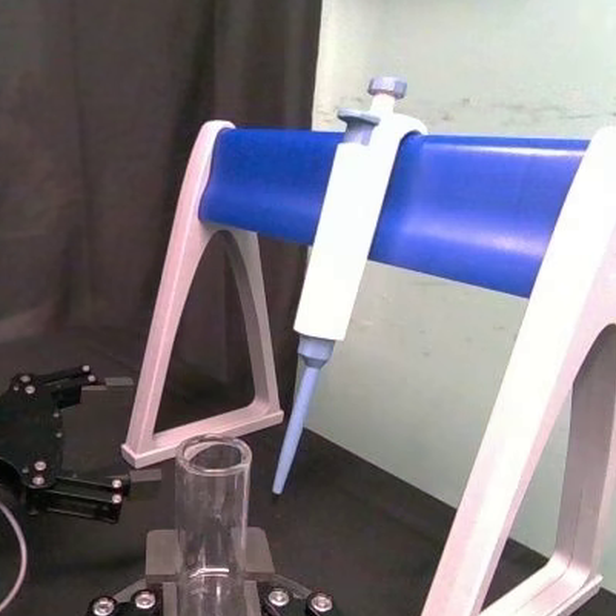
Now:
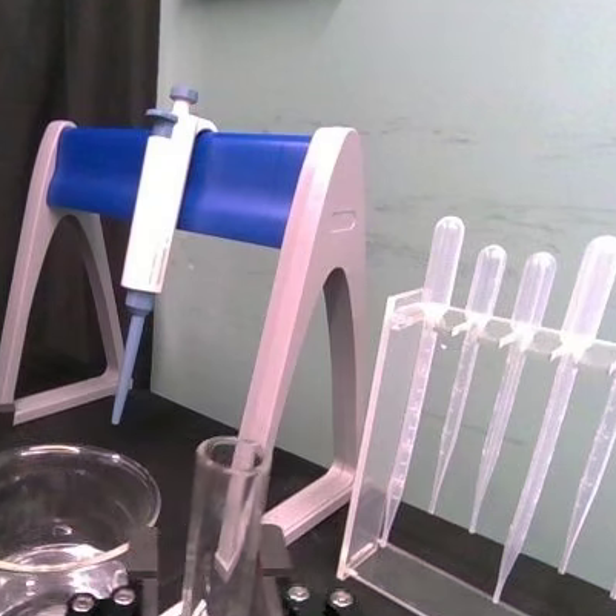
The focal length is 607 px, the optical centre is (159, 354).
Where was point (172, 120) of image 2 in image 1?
[372, 122]
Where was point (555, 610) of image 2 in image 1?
out of view
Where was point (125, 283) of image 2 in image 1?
[299, 327]
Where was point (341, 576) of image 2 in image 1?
out of view
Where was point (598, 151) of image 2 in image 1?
out of view
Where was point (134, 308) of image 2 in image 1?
[309, 357]
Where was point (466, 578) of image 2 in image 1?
out of view
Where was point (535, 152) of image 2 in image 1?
out of view
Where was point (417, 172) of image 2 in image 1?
out of view
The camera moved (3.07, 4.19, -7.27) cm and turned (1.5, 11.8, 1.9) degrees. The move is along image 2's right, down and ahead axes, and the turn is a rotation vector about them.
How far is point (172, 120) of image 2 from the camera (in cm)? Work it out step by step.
In image 1: (372, 122)
Lens distortion: small
With the camera's turn undone = (372, 122) rotated by (-1.5, -11.8, -1.9) degrees = (231, 146)
Parallax in x = 231 − 172 = 59 px
Pixels from centre = 231 − 159 = 72 px
Depth = (focal length × move right − pixels from centre × move ahead) ÷ parallax = (607 × 3.07 − 72 × (-7.27)) ÷ 59 = (1863.49 − (-523.44)) ÷ 59 = 2386.93 ÷ 59 = 40.5 cm
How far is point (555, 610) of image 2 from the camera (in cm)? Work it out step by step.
In image 1: out of view, so can't triangulate
Estimated depth ≈ 36.8 cm
